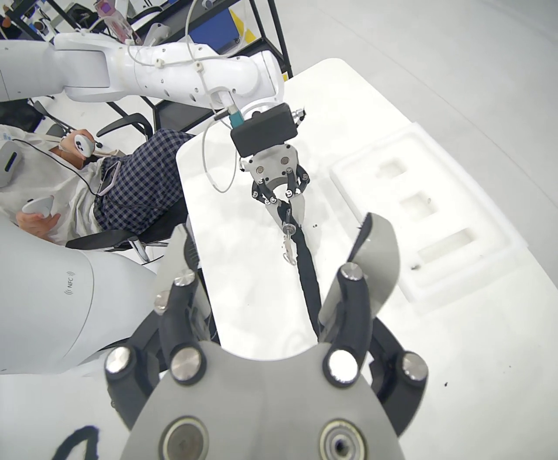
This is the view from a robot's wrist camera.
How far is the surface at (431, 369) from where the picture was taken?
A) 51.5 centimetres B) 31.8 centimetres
B
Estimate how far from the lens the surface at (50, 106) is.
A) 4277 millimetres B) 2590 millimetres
B
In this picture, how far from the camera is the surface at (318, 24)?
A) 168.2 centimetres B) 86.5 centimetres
A
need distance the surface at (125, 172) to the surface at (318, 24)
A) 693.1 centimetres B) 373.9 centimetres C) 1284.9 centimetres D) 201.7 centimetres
D
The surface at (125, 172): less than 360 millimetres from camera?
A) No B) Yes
A
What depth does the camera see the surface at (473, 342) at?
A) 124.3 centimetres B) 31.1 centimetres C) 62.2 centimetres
B
